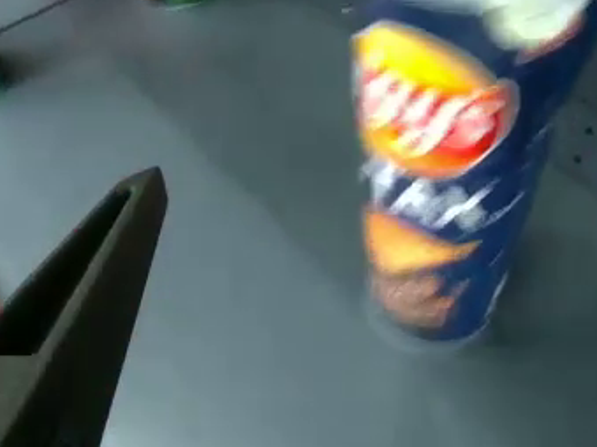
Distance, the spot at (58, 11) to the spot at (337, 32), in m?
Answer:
0.225 m
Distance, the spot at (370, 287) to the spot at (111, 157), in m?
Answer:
0.186 m
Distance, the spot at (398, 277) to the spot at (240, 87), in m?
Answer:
0.226 m
